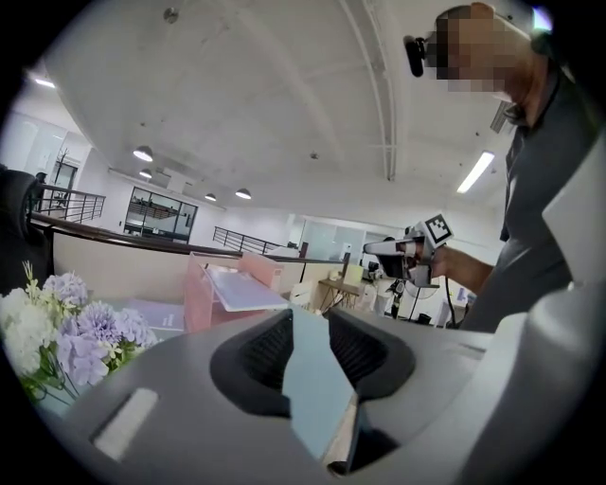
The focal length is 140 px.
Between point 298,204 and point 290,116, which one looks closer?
point 290,116

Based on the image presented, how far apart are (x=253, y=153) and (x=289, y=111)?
6.624 ft

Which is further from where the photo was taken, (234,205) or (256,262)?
(234,205)

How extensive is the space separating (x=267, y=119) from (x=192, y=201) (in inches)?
190.35

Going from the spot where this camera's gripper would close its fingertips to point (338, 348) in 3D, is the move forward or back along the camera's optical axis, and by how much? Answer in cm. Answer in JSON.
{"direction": "back", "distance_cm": 3.0}

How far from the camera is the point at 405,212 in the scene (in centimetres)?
324.5

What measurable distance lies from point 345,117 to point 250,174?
416.1cm

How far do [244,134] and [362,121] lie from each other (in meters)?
2.807

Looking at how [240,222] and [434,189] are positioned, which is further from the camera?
[240,222]

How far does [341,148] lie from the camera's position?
3053 millimetres

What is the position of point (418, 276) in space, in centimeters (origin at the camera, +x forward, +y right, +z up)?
(25.7, 24.6, -7.8)

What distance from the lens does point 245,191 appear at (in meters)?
4.402

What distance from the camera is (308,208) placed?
4559 mm

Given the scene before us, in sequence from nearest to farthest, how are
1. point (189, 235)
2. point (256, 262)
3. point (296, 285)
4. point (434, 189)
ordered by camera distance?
point (256, 262) < point (296, 285) < point (434, 189) < point (189, 235)

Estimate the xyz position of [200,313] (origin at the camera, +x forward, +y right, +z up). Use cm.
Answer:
(33.0, -30.6, -21.2)

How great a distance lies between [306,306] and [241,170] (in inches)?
214.68

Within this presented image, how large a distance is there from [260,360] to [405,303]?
4002mm

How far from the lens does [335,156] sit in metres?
3.433

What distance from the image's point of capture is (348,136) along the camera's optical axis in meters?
2.632

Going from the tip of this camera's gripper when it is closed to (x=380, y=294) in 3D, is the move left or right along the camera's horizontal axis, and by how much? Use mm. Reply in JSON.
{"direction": "right", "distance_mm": 1081}

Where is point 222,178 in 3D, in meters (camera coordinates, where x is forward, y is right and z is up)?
(5.319, -3.552, 2.648)

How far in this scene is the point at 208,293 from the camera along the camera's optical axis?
1.011ft

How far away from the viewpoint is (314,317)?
0.842 m

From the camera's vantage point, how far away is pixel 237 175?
5.176m

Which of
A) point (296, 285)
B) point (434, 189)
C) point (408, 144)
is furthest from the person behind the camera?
point (434, 189)

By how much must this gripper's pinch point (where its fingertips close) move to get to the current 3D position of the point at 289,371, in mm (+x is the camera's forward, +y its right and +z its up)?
(264, -64, -388)

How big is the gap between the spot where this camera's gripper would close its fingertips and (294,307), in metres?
0.922
